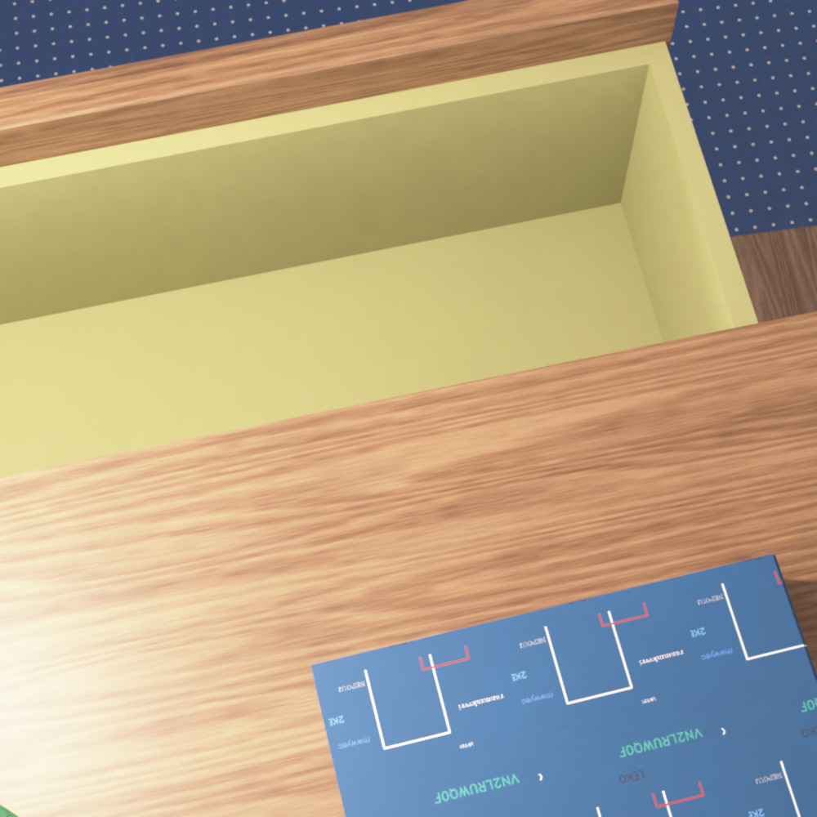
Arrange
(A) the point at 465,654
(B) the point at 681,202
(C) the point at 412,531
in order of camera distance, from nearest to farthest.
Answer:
(A) the point at 465,654, (C) the point at 412,531, (B) the point at 681,202

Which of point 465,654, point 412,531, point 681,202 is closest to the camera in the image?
point 465,654

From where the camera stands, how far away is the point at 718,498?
528mm

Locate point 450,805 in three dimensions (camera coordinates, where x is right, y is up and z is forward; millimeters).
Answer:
(11, -104, 470)

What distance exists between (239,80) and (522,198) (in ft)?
0.473

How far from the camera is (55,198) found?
62.8 cm

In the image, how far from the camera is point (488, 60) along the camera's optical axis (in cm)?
62.3

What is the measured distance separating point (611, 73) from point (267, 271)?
0.163 metres

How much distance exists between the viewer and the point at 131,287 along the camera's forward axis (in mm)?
698

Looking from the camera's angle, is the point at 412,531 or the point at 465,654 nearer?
the point at 465,654

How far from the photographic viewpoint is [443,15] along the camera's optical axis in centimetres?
78.0

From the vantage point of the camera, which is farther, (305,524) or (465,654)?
(305,524)

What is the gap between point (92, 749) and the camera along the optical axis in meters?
0.500

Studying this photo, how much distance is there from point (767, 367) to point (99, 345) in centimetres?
27.7

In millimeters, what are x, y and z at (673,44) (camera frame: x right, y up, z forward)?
(340, 467, 2300)

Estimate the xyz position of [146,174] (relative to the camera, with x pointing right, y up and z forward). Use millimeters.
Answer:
(-92, 82, 627)

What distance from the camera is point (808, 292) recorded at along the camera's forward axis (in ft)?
3.895

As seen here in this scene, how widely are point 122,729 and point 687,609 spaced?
161 millimetres

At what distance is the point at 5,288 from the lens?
26.68 inches

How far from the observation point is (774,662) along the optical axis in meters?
0.485

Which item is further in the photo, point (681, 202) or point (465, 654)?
point (681, 202)

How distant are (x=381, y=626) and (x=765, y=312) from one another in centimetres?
72.2

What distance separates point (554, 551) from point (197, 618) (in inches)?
4.13
